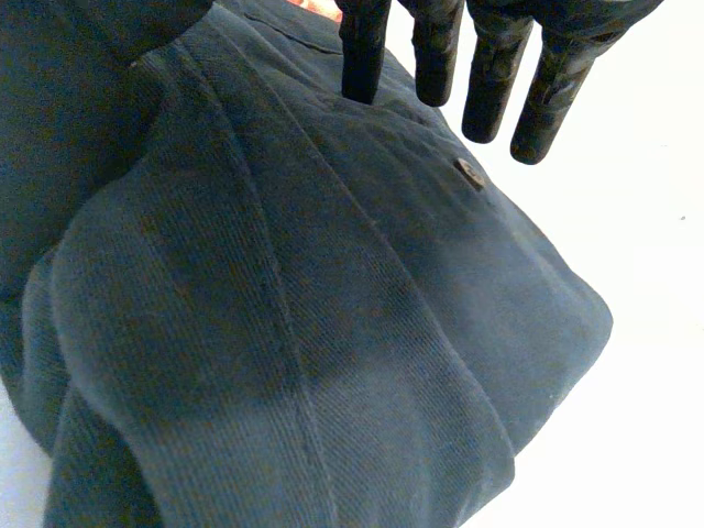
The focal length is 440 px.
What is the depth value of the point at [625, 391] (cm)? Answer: Roughly 36.7 cm.
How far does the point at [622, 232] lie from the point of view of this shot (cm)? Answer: Roughly 56.2 cm.
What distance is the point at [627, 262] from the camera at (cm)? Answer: Roughly 55.8 cm.
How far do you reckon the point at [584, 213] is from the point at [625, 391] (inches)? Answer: Roughly 11.7 in.
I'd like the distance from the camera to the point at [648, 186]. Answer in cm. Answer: Roughly 54.7 cm.
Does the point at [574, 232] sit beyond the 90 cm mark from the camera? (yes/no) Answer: No.
